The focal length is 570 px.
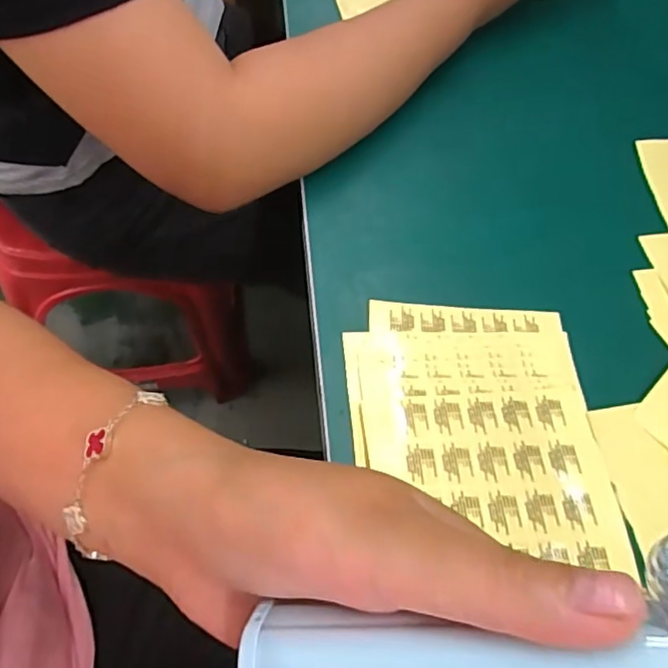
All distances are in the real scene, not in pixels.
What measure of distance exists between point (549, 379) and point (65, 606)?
0.990 feet

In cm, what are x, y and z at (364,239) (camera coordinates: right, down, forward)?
(1.7, -6.0, 34.8)

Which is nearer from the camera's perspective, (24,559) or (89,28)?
(89,28)

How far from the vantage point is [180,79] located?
27.7cm

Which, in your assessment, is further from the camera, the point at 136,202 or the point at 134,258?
the point at 134,258

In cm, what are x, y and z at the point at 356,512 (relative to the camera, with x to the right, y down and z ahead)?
(0.4, 4.3, 15.6)

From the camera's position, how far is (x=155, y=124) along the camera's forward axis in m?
0.287

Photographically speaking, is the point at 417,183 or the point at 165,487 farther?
the point at 417,183

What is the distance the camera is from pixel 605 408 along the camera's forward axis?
1.038 ft

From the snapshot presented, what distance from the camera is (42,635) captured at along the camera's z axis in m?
0.319

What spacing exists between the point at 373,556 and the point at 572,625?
4.2 centimetres

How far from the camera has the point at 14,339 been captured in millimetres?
252

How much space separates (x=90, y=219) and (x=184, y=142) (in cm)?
27.5

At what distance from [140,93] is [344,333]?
0.555 feet

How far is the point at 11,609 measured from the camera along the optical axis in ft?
0.999

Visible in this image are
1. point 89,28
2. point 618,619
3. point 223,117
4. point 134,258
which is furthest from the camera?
point 134,258

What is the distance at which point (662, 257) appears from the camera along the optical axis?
36.0 centimetres

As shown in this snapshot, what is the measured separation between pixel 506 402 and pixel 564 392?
0.031 m

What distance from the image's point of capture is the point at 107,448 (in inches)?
7.49

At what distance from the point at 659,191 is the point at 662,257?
5.1 cm

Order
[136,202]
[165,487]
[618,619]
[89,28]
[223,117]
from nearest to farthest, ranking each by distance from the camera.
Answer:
1. [618,619]
2. [165,487]
3. [89,28]
4. [223,117]
5. [136,202]

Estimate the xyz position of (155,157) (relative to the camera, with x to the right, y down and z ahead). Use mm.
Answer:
(-104, -103, 309)

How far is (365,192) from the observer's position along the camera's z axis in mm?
362
